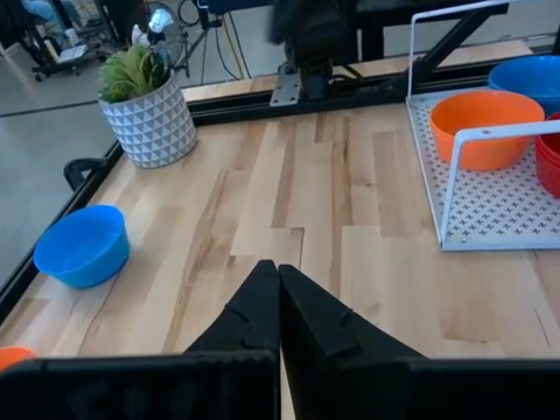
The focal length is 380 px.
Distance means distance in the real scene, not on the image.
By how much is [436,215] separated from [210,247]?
0.874 ft

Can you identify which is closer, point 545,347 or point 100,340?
point 545,347

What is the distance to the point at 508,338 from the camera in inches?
12.96

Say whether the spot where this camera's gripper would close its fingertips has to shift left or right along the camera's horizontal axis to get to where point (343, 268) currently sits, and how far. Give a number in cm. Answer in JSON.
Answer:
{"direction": "right", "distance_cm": 6.6}

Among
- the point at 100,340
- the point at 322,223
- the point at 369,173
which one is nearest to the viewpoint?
the point at 100,340

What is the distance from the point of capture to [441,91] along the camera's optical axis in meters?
0.625

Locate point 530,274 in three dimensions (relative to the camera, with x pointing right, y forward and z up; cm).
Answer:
(23.2, 37.0, -6.1)

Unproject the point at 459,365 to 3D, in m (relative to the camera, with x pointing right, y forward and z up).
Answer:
(0.017, 0.037, -0.015)

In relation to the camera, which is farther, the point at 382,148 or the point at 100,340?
the point at 382,148

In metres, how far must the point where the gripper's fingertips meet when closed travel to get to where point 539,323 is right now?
0.321

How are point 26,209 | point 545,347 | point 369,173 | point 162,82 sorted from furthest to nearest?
1. point 26,209
2. point 162,82
3. point 369,173
4. point 545,347

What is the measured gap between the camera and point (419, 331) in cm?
34.6

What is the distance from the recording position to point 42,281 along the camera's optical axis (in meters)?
0.473

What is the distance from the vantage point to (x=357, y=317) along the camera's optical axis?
74 mm

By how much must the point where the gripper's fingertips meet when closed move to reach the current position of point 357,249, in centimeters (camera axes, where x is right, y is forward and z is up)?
(8.4, 31.7, -2.3)

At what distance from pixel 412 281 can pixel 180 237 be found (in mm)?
286

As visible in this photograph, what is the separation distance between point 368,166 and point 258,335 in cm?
48.8

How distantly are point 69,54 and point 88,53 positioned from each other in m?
0.228

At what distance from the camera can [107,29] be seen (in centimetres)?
379.4

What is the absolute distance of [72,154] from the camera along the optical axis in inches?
101.34

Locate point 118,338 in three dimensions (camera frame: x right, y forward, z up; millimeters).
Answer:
(-174, 390, -139)

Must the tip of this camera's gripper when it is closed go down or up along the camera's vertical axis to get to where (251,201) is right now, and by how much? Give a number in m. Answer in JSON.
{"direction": "up", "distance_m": 0.032}

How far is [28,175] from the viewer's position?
2476 millimetres

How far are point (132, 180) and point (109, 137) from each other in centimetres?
233.5

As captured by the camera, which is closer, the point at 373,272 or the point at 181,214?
the point at 373,272

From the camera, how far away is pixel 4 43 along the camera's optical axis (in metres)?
4.336

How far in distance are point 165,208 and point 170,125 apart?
145 mm
